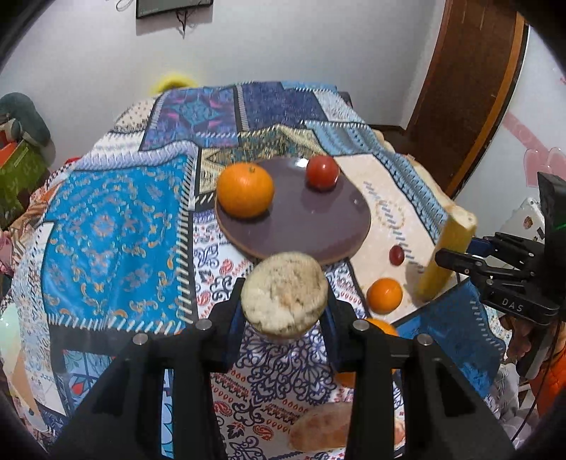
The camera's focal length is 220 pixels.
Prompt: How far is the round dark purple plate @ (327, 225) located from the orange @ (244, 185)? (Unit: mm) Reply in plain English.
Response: The straight-line distance between the round dark purple plate @ (327, 225) and the orange @ (244, 185) is 112 millimetres.

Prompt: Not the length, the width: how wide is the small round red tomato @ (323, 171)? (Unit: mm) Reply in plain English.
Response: The physical width of the small round red tomato @ (323, 171) comes out to 46 millimetres.

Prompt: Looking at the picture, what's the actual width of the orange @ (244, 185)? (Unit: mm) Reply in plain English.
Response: Side to side, the width of the orange @ (244, 185) is about 64 millimetres.

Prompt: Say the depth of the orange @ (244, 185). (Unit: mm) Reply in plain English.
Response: Seen from the camera, the orange @ (244, 185) lies at a depth of 224 millimetres.

